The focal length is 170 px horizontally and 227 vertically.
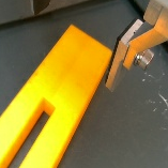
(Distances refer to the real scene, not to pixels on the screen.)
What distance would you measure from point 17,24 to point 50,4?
0.047 meters

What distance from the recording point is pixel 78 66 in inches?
6.43

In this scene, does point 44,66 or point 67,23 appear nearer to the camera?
point 44,66

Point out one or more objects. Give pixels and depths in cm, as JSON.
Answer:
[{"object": "yellow block", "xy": [30, 125], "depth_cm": 13.8}, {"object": "dark floor", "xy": [153, 149], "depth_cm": 16.3}]

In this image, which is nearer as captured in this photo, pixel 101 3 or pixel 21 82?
pixel 21 82

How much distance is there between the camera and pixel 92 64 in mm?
167

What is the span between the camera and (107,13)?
23.9cm

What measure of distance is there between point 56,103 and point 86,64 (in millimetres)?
44

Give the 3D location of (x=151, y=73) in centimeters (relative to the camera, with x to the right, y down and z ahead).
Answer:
(7.6, -1.0, 20.3)

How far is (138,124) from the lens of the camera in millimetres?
171

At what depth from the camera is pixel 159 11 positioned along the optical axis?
0.304 ft

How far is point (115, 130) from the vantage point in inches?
6.46

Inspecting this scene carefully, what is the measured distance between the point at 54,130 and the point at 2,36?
117 mm

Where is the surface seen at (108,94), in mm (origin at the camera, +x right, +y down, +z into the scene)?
(25, 8, 180)

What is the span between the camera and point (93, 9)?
239 millimetres

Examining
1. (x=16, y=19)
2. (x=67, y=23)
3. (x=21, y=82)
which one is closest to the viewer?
(x=21, y=82)

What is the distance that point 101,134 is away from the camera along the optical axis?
0.160 m
